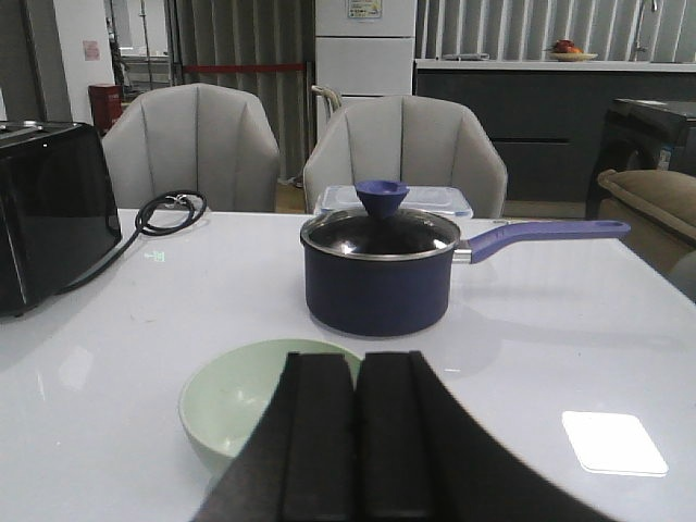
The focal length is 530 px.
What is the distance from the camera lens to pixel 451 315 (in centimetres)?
59.7

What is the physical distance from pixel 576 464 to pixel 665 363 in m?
0.192

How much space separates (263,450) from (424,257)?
44.3 centimetres

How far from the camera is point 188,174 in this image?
164.0 cm

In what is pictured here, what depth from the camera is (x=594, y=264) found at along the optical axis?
74.2 centimetres

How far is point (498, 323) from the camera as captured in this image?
58.2cm

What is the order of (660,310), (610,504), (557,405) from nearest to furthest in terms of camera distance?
1. (610,504)
2. (557,405)
3. (660,310)

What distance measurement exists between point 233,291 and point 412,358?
1.839 ft

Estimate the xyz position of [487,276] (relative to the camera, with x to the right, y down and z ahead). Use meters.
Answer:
(0.188, 0.037, 0.702)

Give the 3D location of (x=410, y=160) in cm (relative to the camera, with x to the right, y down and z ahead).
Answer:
(17.4, -23.1, 140.8)

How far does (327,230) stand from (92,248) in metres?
0.331

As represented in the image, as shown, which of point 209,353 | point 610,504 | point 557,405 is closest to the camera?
point 610,504

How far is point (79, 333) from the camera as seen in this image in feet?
1.816

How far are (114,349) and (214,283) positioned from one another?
0.169 m

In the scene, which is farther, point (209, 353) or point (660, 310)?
point (660, 310)

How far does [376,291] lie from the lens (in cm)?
52.2

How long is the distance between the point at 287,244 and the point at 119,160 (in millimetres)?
926

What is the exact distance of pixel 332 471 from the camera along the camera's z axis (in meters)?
0.078

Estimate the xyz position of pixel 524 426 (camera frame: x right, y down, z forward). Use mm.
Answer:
(142, 140, 425)

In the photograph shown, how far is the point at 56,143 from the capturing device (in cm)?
61.4

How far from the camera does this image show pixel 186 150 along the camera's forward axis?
162.9 centimetres

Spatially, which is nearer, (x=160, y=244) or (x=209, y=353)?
(x=209, y=353)

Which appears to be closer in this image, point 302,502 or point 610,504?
point 302,502
